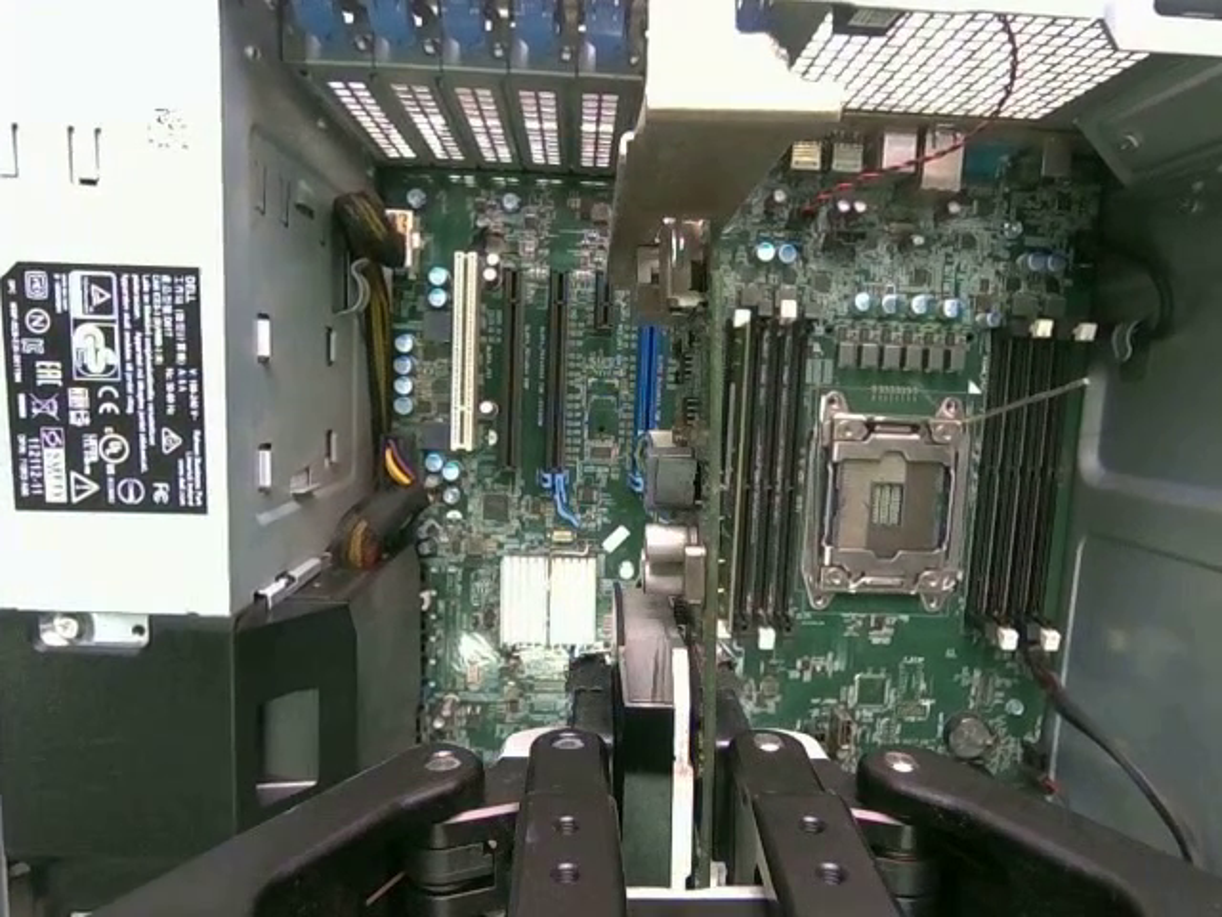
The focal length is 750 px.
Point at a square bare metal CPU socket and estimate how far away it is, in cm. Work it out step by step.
Position in the image: (888, 501)
Edge pixels: (880, 593), (891, 418)
Apparent span = sqrt((891 - 880)**2 + (593 - 418)**2) = 175 px
Real span ~ 8.3 cm
Depth = focal length * real span / apparent span = 750 * 8.3 / 175 = 35.6 cm
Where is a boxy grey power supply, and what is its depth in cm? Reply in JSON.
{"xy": [134, 308], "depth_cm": 19.2}
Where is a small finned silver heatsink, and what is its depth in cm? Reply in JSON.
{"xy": [548, 598], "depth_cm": 34.9}
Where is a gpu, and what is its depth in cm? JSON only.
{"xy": [648, 698], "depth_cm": 12.0}
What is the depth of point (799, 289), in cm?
34.1
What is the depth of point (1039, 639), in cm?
34.7
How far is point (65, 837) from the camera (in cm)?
20.7
